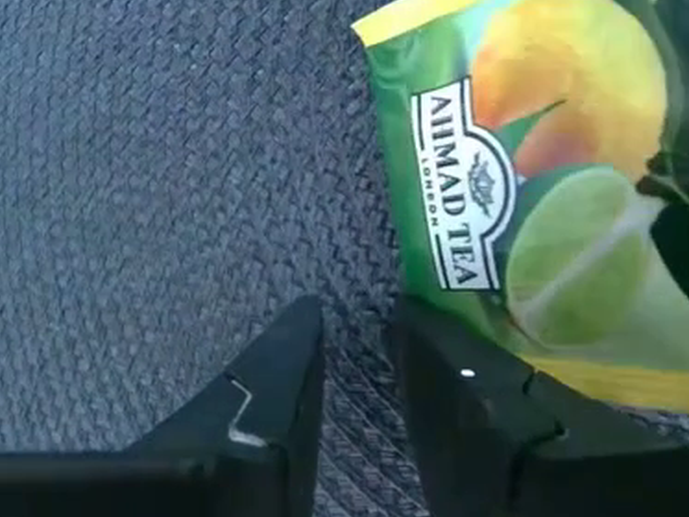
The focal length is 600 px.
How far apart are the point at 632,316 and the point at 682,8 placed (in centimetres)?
3.9

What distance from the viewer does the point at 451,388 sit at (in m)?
0.080

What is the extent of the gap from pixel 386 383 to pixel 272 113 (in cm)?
5.3

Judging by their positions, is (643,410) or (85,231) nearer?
(643,410)

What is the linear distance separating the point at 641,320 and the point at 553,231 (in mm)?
16

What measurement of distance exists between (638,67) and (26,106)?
0.403 feet

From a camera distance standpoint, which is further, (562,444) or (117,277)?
(117,277)

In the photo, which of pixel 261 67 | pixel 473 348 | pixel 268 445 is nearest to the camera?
pixel 268 445

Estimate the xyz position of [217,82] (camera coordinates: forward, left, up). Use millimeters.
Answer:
(115, 25, 34)

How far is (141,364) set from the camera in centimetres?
12.1

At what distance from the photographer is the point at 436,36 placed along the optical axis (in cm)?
9.3

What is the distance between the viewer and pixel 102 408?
0.125 m

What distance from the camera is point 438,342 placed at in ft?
0.286

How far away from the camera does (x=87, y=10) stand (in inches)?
4.95

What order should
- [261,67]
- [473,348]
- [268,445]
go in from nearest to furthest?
[268,445], [473,348], [261,67]

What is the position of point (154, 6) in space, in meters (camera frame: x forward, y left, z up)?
(0.120, 0.039, 0.052)

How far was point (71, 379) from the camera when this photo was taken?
0.419 feet

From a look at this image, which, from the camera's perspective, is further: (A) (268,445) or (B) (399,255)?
(B) (399,255)

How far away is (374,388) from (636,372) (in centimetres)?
4.1

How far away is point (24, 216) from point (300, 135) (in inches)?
2.72

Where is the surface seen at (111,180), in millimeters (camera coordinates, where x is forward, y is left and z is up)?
(123, 49, 16)

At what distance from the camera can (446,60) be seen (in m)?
0.093

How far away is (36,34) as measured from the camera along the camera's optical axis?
13.1cm
